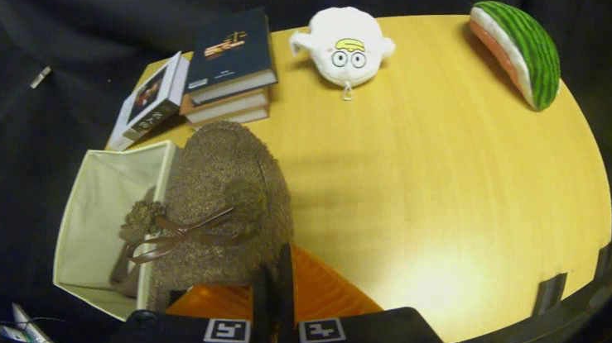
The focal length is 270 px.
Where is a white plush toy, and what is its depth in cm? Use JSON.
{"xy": [347, 45], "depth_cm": 44.6}
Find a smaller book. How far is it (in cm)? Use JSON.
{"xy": [251, 99], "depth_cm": 48.2}
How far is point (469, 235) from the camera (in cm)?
28.4
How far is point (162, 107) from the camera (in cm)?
49.6
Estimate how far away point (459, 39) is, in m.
0.50
